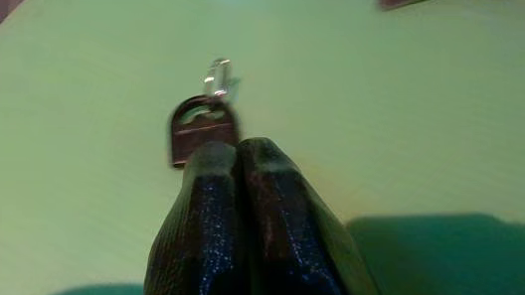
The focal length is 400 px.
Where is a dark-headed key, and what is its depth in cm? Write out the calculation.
Position in the image: (202, 128)
Opposite edges: (172, 113), (236, 113)
Size in the image = 236 − 172 = 64 px
True size ≈ 2.1 cm
Depth = focal length × true size ÷ size in the image = 400 × 2.1 ÷ 64 = 13.1 cm
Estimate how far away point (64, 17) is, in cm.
16.9
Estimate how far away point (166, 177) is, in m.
0.119
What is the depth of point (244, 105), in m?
0.129
